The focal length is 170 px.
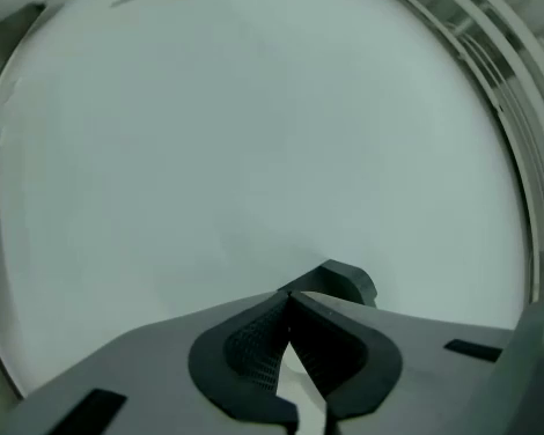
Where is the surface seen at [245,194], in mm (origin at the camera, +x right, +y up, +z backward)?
(-39, 33, -258)

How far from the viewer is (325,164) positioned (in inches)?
10.61

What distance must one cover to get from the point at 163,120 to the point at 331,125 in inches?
11.80

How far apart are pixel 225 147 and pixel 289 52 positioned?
0.911 ft

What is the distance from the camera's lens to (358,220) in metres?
0.27

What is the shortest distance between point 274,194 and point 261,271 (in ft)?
0.38

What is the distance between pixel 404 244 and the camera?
0.878ft

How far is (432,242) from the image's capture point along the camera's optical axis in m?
0.27

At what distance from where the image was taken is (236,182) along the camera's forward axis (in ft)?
0.85

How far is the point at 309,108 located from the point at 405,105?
25.6 centimetres

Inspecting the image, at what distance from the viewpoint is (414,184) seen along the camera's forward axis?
0.913 ft

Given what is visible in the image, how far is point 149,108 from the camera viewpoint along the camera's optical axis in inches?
10.24

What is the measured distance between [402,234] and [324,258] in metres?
0.16

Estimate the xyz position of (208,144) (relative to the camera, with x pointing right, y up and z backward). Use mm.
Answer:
(-103, 117, -261)

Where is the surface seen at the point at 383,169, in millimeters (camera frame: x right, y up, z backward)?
(204, 88, -276)

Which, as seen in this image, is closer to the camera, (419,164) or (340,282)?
(340,282)

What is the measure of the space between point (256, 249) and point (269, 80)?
12.21 inches

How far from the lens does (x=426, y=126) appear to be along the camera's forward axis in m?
0.30

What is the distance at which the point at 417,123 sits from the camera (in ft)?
0.97

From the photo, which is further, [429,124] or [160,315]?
[429,124]
